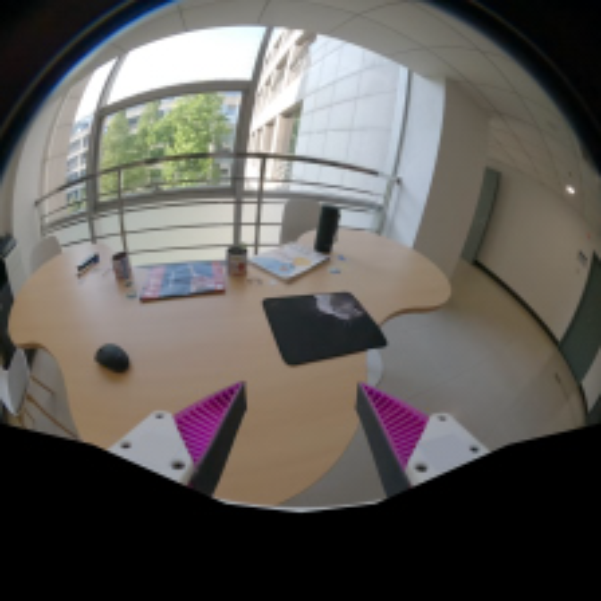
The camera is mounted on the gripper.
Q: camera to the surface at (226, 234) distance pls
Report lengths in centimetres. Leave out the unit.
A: 203.1
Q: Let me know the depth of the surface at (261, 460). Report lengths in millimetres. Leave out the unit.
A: 315
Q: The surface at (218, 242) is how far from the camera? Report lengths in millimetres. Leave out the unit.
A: 2051
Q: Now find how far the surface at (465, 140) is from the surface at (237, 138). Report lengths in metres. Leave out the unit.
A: 2.224
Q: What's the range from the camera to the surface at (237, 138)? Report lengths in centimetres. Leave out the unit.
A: 153.6
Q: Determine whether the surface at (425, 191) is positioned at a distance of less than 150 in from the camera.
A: Yes
